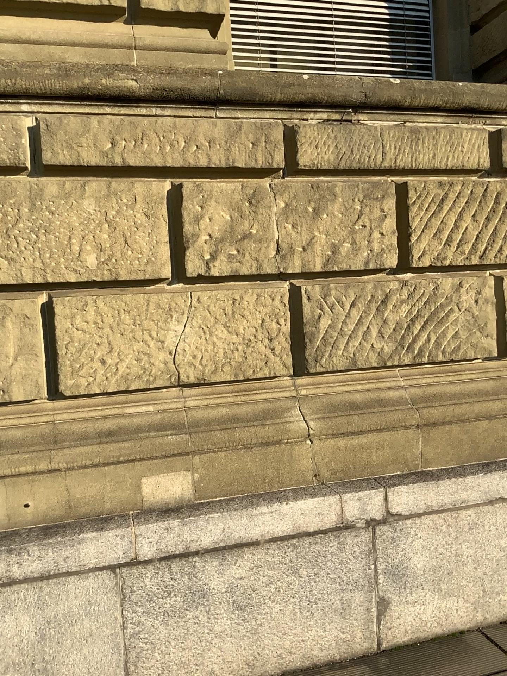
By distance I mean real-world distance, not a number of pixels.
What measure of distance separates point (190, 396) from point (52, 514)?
782 millimetres

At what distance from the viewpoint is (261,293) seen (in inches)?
107

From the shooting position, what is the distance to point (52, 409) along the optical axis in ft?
8.31

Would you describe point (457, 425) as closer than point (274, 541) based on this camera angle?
No

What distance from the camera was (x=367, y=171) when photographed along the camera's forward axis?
2.85 m

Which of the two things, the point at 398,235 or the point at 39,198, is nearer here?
the point at 39,198

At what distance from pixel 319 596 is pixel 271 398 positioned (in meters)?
0.93

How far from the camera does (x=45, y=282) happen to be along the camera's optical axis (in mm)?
2449

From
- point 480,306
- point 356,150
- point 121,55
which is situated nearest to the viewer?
point 121,55

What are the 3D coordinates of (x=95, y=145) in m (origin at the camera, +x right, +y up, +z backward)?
(-0.70, 0.82, -2.48)

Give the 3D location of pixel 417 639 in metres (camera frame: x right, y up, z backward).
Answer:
(0.80, -1.50, -2.73)

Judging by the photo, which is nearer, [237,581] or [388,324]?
[237,581]

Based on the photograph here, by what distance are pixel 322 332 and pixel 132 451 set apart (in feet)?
3.57

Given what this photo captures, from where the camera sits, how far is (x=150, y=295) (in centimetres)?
257

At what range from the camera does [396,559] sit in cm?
267

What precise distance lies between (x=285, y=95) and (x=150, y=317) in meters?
1.26

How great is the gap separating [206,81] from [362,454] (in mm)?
1929

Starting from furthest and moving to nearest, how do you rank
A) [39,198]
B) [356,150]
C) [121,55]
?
[356,150] → [121,55] → [39,198]

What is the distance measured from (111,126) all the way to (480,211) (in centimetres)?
194

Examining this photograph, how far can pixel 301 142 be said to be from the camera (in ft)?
8.99

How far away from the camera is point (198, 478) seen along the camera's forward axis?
2561mm

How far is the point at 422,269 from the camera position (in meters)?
2.93

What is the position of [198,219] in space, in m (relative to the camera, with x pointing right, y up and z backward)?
(-0.25, 0.52, -2.62)
